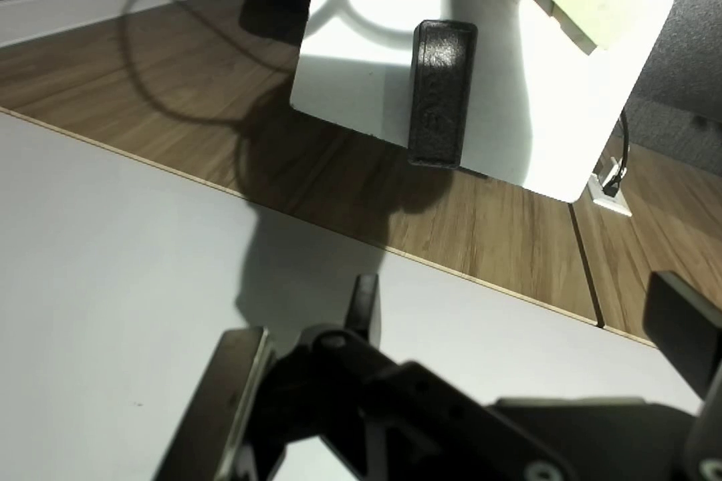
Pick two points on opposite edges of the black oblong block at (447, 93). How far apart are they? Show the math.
True span ≈ 5.2 cm
Edges: (412, 90), (468, 96)
Span in the image = √((468 − 412)² + (96 − 90)²) = 56 px
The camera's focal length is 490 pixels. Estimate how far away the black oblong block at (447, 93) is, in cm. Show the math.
Depth = focal length × true span / span in the image = 490 × 5.2 / 56 = 45.5 cm
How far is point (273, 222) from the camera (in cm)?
60.1
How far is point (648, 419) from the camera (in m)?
0.091
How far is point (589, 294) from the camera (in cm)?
69.2
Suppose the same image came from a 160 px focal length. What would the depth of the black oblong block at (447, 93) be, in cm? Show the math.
Depth = focal length × true span / span in the image = 160 × 5.2 / 56 = 14.9 cm
